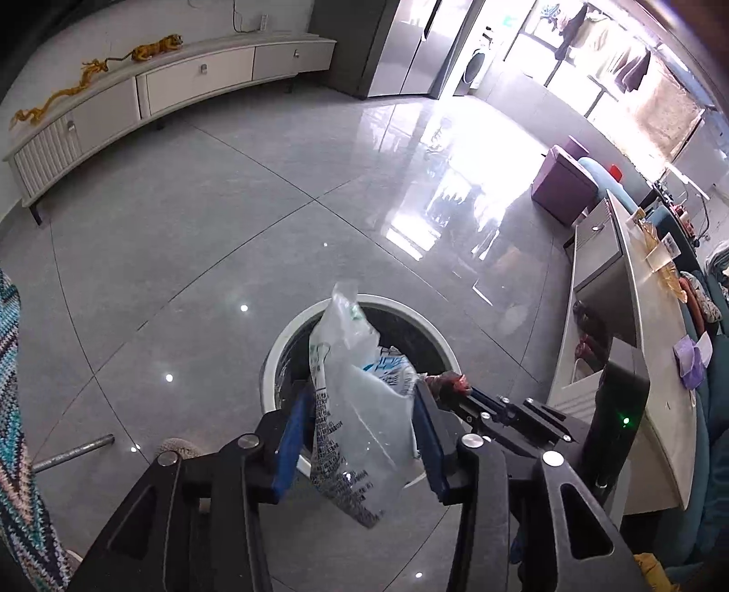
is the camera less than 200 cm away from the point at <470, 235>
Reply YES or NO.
YES
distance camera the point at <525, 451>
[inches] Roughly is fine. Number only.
5
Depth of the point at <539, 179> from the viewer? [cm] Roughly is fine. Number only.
121
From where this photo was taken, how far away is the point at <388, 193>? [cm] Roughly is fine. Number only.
90
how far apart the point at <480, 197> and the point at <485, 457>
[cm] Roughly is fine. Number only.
125
